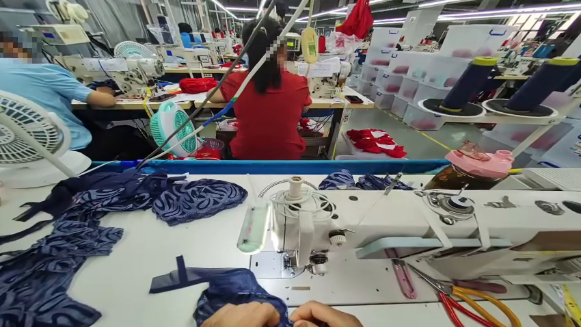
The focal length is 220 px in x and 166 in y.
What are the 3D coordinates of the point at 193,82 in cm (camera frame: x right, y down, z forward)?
(-57.1, -62.0, 138.2)

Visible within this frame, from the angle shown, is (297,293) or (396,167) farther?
(396,167)

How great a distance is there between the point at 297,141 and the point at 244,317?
1048 millimetres

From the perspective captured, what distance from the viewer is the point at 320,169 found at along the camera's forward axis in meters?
0.744

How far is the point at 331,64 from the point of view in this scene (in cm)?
135.7

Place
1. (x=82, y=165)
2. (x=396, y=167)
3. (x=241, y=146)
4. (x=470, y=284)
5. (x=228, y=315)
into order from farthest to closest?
(x=241, y=146), (x=396, y=167), (x=82, y=165), (x=470, y=284), (x=228, y=315)

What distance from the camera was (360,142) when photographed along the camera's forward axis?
1783 mm

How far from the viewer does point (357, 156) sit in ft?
5.733

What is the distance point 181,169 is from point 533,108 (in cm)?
85.8

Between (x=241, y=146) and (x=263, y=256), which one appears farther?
(x=241, y=146)

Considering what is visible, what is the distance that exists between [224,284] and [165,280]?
114 millimetres

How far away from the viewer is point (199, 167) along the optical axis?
68.7cm

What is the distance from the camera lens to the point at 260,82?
0.915 metres

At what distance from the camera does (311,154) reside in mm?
2193

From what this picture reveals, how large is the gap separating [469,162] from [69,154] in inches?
38.95

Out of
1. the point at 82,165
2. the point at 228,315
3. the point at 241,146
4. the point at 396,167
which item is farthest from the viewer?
the point at 241,146

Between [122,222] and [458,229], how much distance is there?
58.5 centimetres

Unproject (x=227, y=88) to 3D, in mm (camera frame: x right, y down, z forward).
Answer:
(-271, -415, 995)

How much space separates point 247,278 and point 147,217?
0.300 meters

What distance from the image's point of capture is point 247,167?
2.360 ft

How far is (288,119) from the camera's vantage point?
104.4 cm

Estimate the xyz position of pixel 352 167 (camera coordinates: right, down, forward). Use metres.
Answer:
(0.221, 0.022, 0.788)
